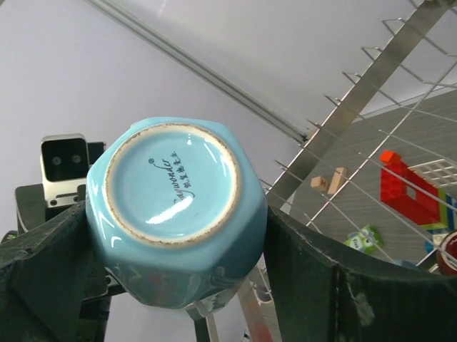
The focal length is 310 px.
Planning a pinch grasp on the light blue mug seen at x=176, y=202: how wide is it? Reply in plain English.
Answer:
Probably around 0.068 m.
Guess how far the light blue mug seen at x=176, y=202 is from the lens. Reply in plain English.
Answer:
Depth: 0.104 m.
